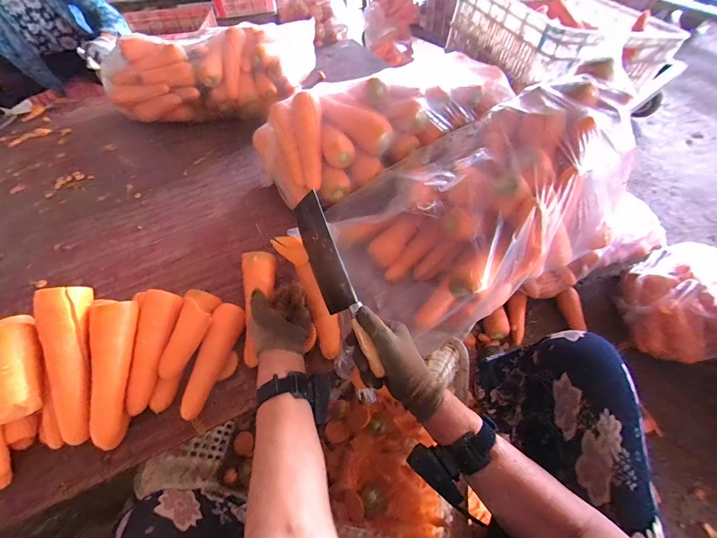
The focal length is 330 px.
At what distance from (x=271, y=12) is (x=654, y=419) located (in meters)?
2.25

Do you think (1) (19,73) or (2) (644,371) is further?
(1) (19,73)

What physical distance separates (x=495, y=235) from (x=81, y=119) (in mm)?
1207

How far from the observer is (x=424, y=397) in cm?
39.6

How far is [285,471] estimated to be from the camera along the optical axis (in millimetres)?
342

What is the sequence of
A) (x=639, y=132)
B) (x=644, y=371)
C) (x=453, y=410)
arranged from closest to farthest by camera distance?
(x=453, y=410)
(x=644, y=371)
(x=639, y=132)

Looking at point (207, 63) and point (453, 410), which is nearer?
point (453, 410)

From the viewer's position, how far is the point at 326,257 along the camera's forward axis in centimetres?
47.2

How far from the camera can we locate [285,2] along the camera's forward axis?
1.17m

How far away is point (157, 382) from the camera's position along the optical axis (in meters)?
0.49

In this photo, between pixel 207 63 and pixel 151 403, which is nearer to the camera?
pixel 151 403

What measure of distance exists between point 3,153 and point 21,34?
488mm

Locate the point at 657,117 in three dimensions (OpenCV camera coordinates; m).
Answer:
(1.214, -0.615, 1.331)

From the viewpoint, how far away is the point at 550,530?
0.33 metres

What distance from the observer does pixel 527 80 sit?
30.22 inches

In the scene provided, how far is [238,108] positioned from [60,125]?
567 millimetres

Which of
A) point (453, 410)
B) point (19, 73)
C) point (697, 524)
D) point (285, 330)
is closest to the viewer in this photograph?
point (453, 410)

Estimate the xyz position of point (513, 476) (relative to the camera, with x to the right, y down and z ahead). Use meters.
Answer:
(0.168, 0.224, 0.354)

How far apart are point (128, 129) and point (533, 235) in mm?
1064

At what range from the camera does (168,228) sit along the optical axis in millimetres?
727

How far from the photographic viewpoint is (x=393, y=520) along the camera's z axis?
2.016ft

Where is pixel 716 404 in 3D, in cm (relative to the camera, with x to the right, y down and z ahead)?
(81.4, 30.8, 74.4)

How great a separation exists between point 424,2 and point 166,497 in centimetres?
185.6
